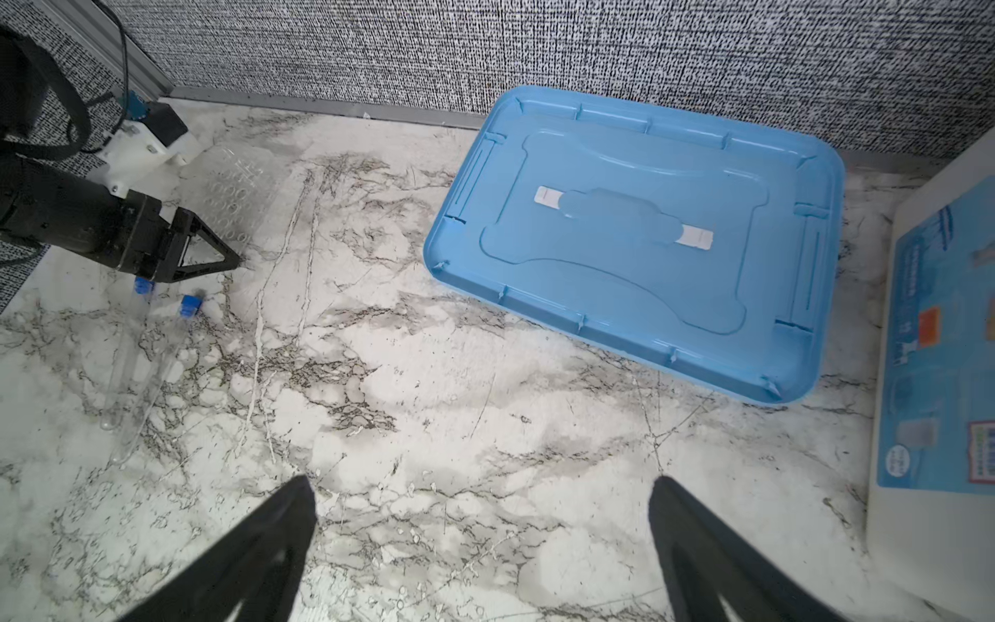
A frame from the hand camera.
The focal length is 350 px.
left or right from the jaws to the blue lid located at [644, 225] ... right
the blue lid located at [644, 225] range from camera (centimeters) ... 32.6
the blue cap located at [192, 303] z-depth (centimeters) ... 37.7
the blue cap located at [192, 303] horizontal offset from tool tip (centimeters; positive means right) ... -31.0
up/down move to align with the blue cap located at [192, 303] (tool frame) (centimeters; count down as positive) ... 8.7
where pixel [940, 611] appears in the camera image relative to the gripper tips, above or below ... below
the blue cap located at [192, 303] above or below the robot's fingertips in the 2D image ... above
